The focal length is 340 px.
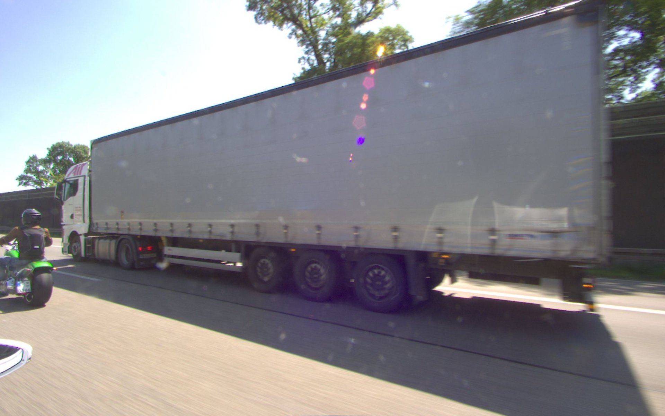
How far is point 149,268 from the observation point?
9.75m

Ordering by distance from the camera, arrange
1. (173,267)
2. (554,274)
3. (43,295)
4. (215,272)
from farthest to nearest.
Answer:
(173,267), (215,272), (43,295), (554,274)

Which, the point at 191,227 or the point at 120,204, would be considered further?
the point at 120,204

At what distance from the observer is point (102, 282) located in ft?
26.6

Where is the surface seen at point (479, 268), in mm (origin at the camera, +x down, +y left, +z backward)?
(764, -2164, -5035)

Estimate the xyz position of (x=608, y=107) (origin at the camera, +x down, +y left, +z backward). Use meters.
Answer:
(-1.17, -3.15, -3.89)

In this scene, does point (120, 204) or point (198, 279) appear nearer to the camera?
point (198, 279)

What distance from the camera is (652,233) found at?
1004cm

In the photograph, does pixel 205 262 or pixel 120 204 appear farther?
pixel 120 204

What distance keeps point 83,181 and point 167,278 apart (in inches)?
237

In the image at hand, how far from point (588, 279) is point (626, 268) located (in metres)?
0.64

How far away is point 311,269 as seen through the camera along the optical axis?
628 centimetres

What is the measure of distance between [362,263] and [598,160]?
3702 mm

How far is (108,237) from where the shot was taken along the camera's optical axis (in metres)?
11.4

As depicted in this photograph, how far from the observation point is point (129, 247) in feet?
33.3

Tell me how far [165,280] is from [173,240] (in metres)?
1.27

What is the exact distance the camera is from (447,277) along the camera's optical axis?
654 cm

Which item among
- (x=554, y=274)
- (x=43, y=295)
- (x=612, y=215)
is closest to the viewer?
(x=612, y=215)

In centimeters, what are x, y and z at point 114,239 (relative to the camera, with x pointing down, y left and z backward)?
(78, 691, -1078)

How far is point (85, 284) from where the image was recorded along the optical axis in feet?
26.1

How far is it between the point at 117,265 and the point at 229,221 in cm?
641

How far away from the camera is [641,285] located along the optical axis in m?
8.15

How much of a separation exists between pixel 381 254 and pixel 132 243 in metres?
8.03
